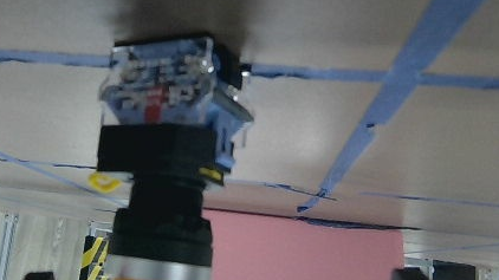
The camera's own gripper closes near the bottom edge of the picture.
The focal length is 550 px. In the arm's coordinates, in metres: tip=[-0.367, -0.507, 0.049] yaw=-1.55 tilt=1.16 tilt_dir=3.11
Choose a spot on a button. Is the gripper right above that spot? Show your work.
Button: pixel (161, 200)
Where the gripper would land: (221, 272)
Offset right in the image ≈ -0.019 m
Offset up in the image ≈ 0.009 m
Image right, in the arm's axes = (cos(yaw), sin(yaw)) = (cos(-1.55), sin(-1.55)) = (0.021, -1.000)
Image up, in the arm's axes = (-sin(yaw), cos(yaw)) = (1.000, 0.021)
Move = offset right × image right + offset up × image up = -0.019 × (0.021, -1.000) + 0.009 × (1.000, 0.021) = (0.009, 0.019) m
Target = tip + move = (-0.367, -0.507) + (0.009, 0.019) = (-0.358, -0.488) m
Distance to move = √(0.009² + 0.019²) = 0.021 m
Lined up (within 0.02 m)? 0.021 ≥ 0.02, so no
